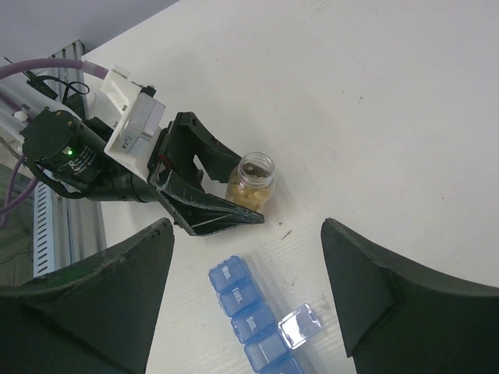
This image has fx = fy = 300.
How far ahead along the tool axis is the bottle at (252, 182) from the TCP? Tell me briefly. 0.124 metres from the fingertips.
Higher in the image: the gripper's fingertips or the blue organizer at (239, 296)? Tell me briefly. In the image, the gripper's fingertips appear higher than the blue organizer at (239, 296).
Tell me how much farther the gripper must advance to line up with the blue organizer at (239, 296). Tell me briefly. 0.034 metres along the approach axis.
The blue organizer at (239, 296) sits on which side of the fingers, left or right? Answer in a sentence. That's left.
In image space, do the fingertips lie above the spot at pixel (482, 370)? Yes.
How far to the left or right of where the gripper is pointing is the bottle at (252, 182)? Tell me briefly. Looks like 0.003 metres to the right.
